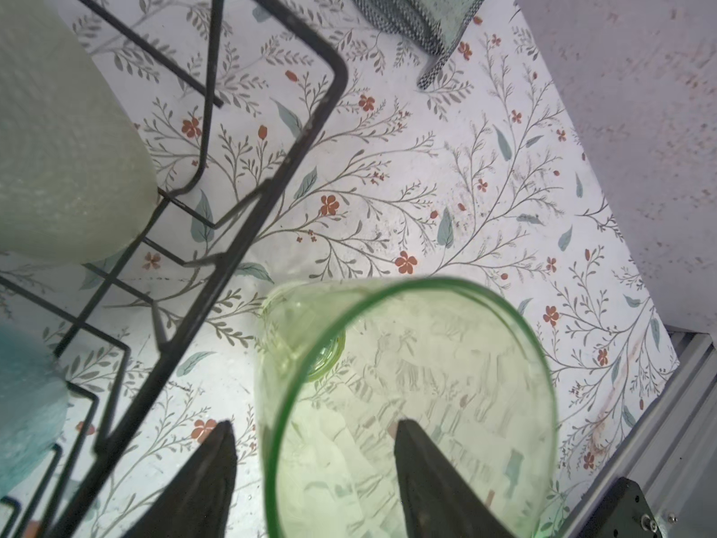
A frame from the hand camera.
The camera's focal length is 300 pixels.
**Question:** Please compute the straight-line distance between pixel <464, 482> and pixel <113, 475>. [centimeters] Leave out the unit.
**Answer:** 19

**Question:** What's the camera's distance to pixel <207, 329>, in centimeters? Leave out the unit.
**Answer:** 18

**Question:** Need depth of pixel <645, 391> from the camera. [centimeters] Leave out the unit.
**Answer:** 36

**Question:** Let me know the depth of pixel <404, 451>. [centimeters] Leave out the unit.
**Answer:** 8

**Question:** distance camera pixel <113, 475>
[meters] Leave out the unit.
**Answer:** 0.15

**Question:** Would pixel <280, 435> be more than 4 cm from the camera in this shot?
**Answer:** Yes.

